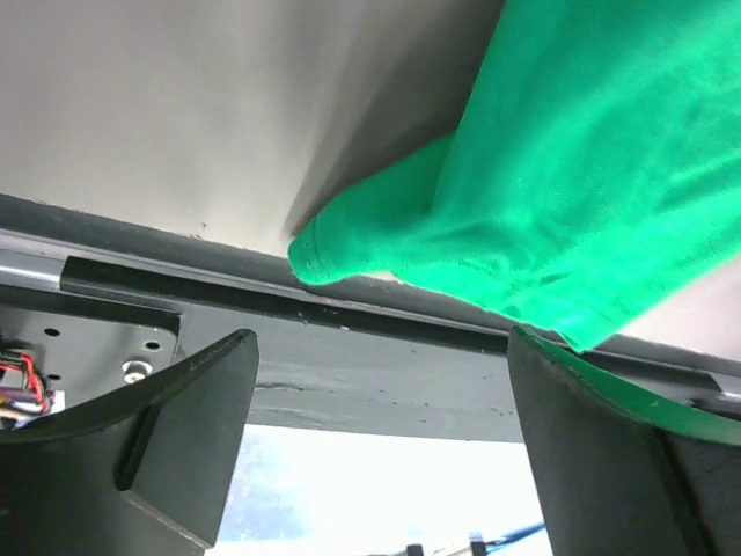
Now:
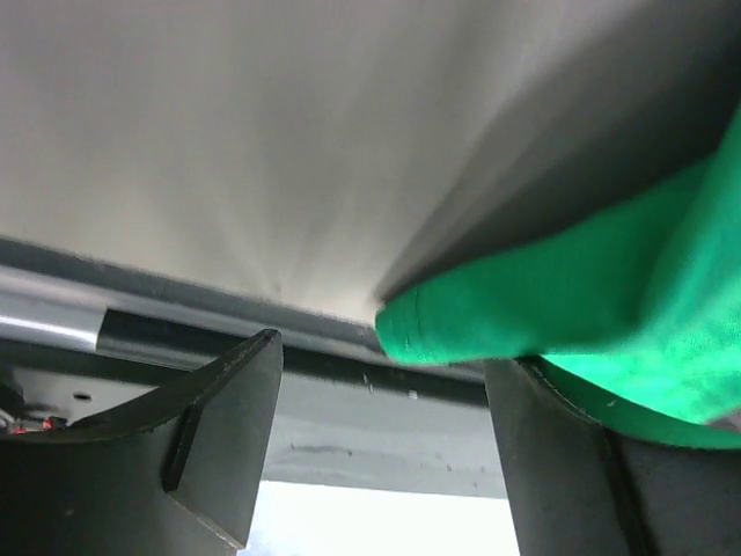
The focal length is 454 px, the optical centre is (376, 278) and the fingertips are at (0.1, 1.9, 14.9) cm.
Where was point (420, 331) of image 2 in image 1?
[317, 253]
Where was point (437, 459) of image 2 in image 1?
[381, 394]
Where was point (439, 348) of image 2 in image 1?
[330, 265]
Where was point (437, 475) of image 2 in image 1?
[385, 412]
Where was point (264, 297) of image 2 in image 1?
[199, 238]
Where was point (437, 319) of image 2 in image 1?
[330, 239]
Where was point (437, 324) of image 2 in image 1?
[327, 246]
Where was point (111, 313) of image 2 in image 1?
[72, 260]
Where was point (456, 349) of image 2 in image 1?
[343, 266]
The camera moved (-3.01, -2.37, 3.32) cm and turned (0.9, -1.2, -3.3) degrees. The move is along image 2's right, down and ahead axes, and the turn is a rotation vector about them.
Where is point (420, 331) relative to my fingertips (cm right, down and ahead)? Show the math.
In image 1: (317, 253)
Lens distortion: small
Without the rotation = (317, 253) rotated by (-0.9, 1.2, 3.3) degrees = (328, 257)
Parallax in x = 328 - 420 = -92 px
Pixels from centre = 328 - 376 = -48 px
Depth = (focal length × move right - pixels from centre × move ahead) / parallax = (454 × (-3.01) - (-48) × 3.32) / (-92) = (-1366.54 - (-159.36)) / (-92) = -1207.18 / (-92) = 13.1 cm
Right of the camera = (x - centre x) × depth / focal length = (420 - 376) × 13.1 / 454 = 1.3 cm
Down from the camera = (y - centre y) × depth / focal length = (331 - 278) × 13.1 / 454 = 1.5 cm
From the fingertips = (right, down, depth) - fingertips = (1.3, 1.5, 13.1) - (0.1, 1.9, 14.9) = (1.2, -0.4, -1.8) cm
Is that point where the fingertips would close? maybe
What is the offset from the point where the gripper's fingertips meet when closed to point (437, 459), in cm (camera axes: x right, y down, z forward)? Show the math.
In image 1: (381, 394)
Lens distortion: small
Without the rotation = (381, 394) rotated by (-0.9, 1.2, 3.3) degrees = (384, 402)
Parallax in y = 402 - 459 = -57 px
Pixels from centre = 402 - 278 = 124 px
Depth = (focal length × move down - pixels from centre × move ahead) / parallax = (454 × (-2.37) - 124 × 3.32) / (-57) = (-1075.98 - 411.68) / (-57) = -1487.66 / (-57) = 26.1 cm
Right of the camera = (x - centre x) × depth / focal length = (437 - 376) × 26.1 / 454 = 3.5 cm
Down from the camera = (y - centre y) × depth / focal length = (459 - 278) × 26.1 / 454 = 10.4 cm
From the fingertips = (right, down, depth) - fingertips = (3.5, 10.4, 26.1) - (0.1, 1.9, 14.9) = (3.4, 8.5, 11.2) cm
Is that point where the fingertips would close? no
